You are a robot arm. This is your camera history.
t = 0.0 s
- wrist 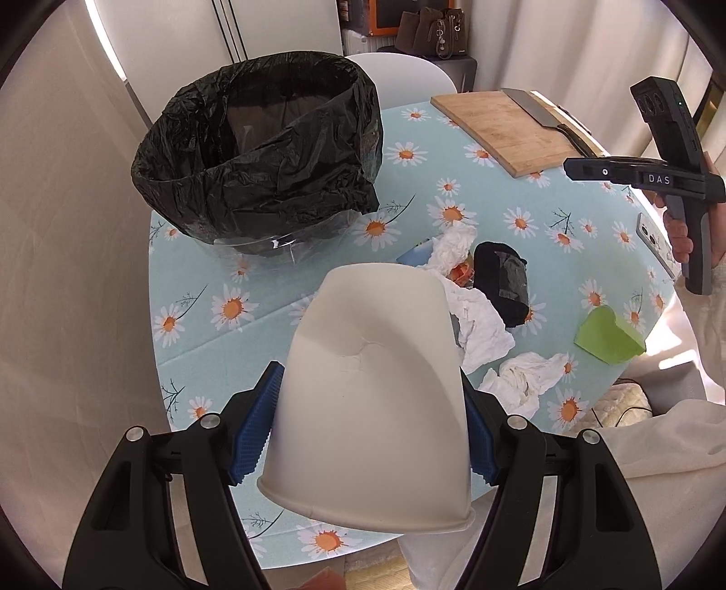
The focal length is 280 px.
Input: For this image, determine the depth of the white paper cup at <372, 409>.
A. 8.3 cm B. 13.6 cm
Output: A.
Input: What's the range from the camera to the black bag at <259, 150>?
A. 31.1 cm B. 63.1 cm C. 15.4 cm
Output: C.
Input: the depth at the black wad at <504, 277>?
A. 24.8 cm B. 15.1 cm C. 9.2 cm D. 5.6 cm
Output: A.
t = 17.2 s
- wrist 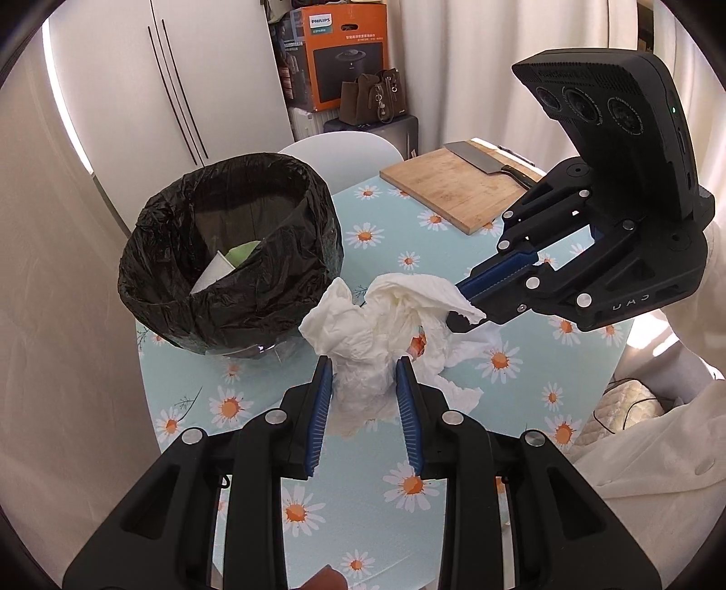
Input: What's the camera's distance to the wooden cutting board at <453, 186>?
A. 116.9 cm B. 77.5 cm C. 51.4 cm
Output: C.
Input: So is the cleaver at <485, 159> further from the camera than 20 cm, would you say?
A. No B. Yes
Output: B.
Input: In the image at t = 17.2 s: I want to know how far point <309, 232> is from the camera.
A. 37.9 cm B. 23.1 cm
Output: B.
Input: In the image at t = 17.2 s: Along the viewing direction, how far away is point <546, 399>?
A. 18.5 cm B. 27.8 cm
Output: B.
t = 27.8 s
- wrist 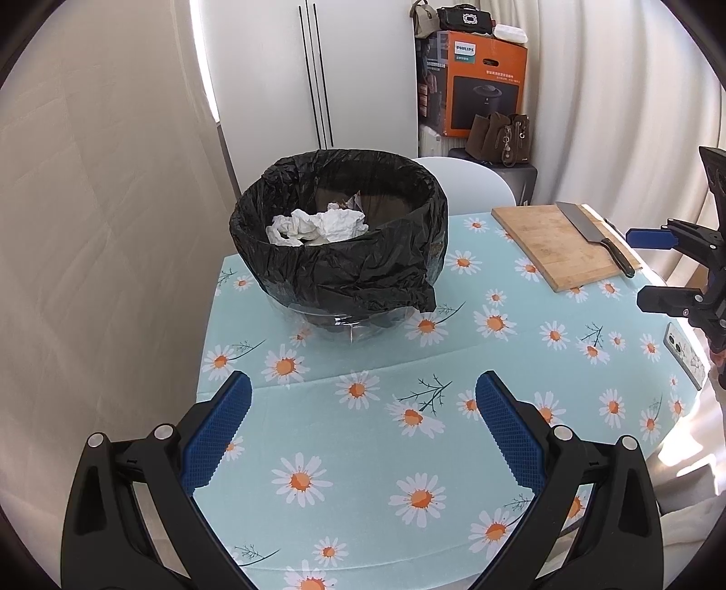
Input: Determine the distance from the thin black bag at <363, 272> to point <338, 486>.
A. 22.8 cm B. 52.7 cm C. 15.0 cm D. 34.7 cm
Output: A.
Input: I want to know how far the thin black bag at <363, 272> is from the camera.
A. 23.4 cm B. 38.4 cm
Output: A.
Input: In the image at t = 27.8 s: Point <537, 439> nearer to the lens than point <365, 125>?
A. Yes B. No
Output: A.
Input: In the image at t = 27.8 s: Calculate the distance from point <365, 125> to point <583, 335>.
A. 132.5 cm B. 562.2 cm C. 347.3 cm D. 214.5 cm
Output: A.
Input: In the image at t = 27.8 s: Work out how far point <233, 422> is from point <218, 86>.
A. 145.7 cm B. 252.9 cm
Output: A.
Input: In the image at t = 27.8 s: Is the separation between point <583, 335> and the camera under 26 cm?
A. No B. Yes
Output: A.
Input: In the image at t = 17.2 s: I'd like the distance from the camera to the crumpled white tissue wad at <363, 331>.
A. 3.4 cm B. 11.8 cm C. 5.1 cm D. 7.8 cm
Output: B.
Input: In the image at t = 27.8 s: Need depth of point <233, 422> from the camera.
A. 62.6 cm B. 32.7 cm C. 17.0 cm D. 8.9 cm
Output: D.
